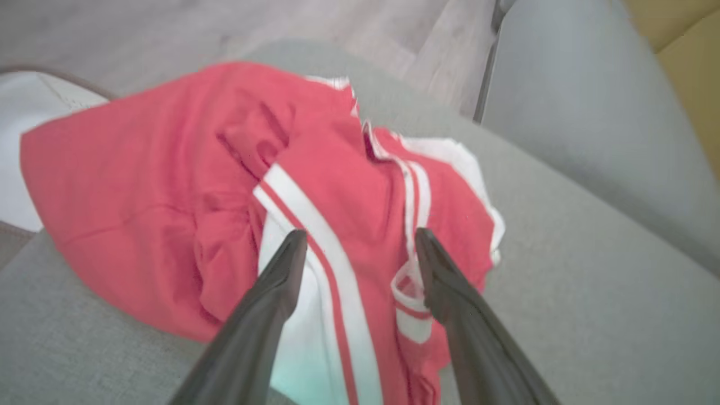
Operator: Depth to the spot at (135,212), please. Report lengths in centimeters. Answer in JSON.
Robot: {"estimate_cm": 16.3}
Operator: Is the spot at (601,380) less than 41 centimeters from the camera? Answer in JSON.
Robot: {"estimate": true}
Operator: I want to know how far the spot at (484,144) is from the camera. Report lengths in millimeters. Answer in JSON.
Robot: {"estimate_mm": 342}
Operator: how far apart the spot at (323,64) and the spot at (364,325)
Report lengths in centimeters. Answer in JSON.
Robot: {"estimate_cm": 31.4}
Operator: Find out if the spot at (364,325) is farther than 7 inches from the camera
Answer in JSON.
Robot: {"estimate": false}
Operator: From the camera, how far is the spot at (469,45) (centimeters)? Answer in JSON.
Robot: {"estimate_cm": 129.7}
